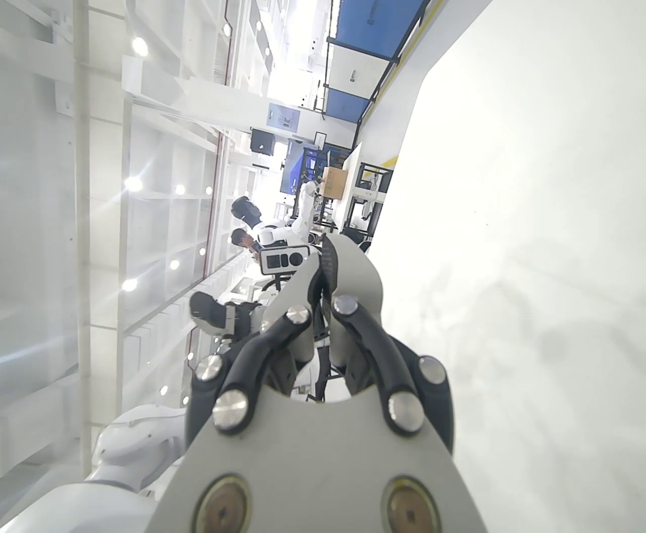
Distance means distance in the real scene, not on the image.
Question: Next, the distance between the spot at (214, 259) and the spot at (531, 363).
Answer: Roughly 5.76 meters

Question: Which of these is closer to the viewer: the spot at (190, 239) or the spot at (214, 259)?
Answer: The spot at (190, 239)

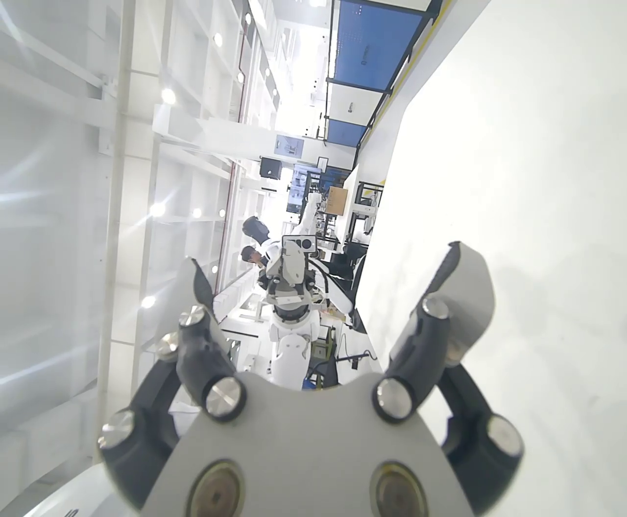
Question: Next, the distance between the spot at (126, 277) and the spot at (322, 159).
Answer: Roughly 3.99 meters

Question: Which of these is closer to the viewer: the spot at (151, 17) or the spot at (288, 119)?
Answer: The spot at (151, 17)

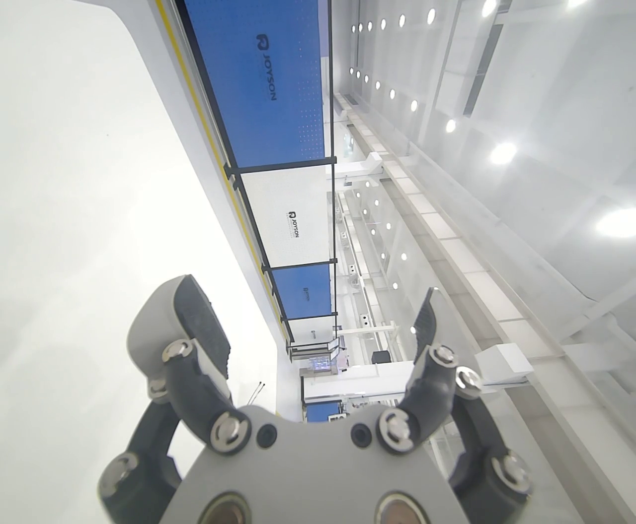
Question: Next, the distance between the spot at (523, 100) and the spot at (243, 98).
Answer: Roughly 3.44 meters

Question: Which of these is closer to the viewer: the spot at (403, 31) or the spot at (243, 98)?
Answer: The spot at (243, 98)

